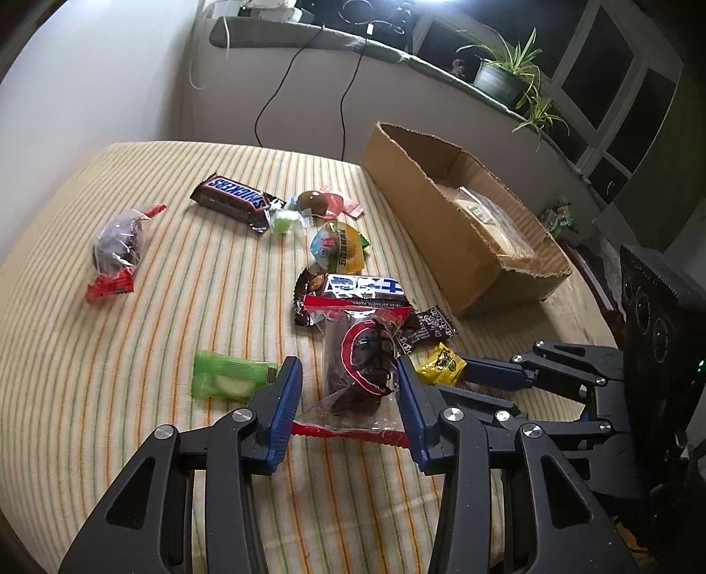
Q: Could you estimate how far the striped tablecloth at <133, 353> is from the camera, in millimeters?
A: 110 millimeters.
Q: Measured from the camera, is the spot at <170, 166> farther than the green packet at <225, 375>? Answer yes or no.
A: Yes.
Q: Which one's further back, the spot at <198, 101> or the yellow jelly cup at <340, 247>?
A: The spot at <198, 101>.
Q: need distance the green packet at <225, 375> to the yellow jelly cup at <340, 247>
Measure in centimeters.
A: 11 centimeters.
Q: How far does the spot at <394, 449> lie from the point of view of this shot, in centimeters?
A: 13 centimeters.
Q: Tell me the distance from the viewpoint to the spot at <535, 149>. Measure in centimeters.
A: 60 centimeters.
